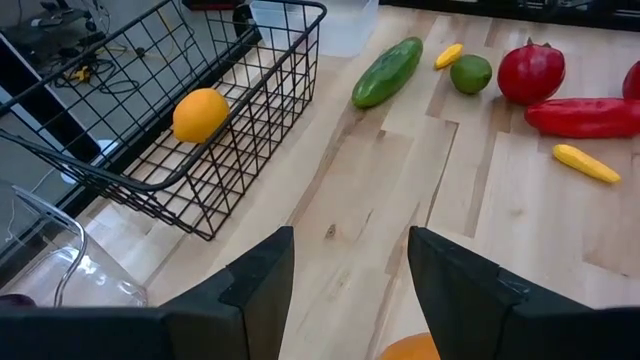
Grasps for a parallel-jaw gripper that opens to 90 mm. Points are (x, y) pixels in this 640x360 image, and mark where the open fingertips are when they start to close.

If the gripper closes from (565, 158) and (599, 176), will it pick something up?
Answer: No

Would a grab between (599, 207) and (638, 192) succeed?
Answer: No

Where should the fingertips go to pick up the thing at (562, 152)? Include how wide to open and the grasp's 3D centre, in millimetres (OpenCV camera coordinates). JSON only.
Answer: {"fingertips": [[565, 182], [592, 151]], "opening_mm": 59, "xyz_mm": [270, -18, 337]}

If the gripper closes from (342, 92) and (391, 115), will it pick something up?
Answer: No

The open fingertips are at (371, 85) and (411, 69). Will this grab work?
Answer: No

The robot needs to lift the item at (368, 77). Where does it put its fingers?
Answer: [[356, 76], [411, 96]]

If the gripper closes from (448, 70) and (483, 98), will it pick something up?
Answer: Yes

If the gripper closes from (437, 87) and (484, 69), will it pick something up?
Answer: Yes

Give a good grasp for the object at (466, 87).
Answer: [[444, 67], [481, 103]]

